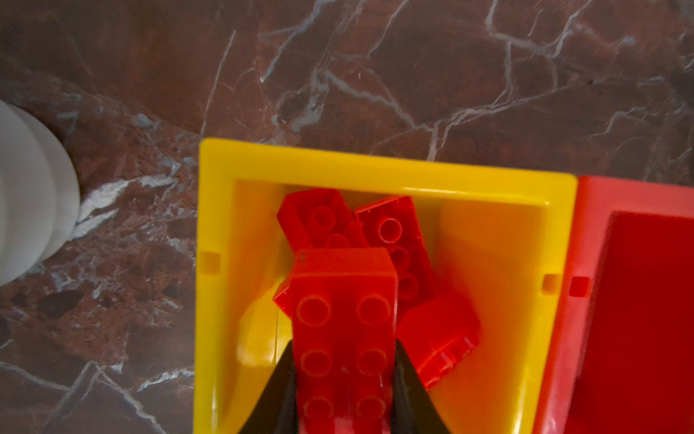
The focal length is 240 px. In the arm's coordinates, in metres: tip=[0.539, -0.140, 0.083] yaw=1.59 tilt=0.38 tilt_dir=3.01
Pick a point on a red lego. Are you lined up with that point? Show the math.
Red lego: pixel (343, 282)
Where the gripper would land: (343, 357)
Error right in the image ≈ -0.001 m
Error up in the image ≈ 0.035 m
Image right, in the arm's axes = (cos(yaw), sin(yaw)) = (cos(1.59), sin(1.59)) = (-0.019, 1.000)
Image up, in the arm's axes = (-sin(yaw), cos(yaw)) = (-1.000, -0.019)
Move = error right × image right + error up × image up = -0.001 × (-0.019, 1.000) + 0.035 × (-1.000, -0.019) = (-0.035, -0.002) m
New position = tip + move = (0.539, -0.140) + (-0.035, -0.002) = (0.504, -0.142) m
Length of the move = √((-0.035)² + (-0.002)²) = 0.035 m
Lined up (within 0.02 m)? 0.035 ≥ 0.02, so no
